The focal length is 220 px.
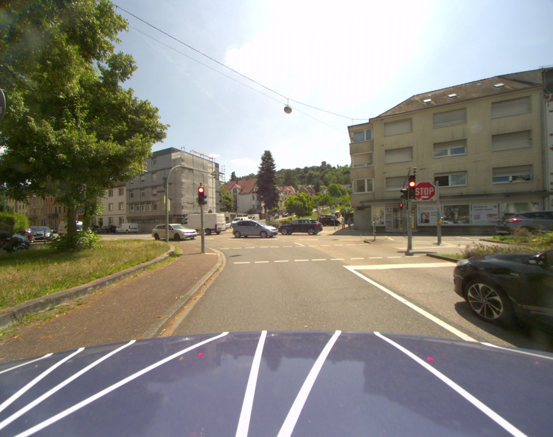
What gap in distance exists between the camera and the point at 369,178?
2551 cm

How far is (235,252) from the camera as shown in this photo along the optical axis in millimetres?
11240

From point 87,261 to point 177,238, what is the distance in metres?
10.4

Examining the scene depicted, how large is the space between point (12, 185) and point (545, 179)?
3455 centimetres

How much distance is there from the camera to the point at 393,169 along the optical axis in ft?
78.4

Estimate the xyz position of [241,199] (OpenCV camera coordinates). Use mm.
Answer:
(-11579, -6207, 69986)

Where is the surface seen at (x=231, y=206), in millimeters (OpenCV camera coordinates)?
(-13700, -3566, 64740)

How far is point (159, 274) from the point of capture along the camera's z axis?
634cm

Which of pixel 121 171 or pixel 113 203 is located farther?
pixel 113 203

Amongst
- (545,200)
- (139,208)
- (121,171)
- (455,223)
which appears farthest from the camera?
(139,208)

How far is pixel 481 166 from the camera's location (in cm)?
2126

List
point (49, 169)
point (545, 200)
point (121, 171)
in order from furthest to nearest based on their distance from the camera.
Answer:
point (545, 200), point (121, 171), point (49, 169)

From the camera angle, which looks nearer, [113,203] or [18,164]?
[18,164]

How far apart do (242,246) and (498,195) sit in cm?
2212

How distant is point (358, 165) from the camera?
26076 mm

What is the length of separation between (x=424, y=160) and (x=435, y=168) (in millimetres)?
1272

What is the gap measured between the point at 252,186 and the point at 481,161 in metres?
56.7

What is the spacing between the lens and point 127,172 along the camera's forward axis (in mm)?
9265

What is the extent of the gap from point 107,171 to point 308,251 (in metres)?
10.9

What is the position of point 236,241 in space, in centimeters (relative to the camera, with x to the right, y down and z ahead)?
(-317, 182, 1709)

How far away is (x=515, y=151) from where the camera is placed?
20.4 meters

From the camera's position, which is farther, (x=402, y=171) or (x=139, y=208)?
(x=139, y=208)

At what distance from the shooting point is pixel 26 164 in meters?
8.32
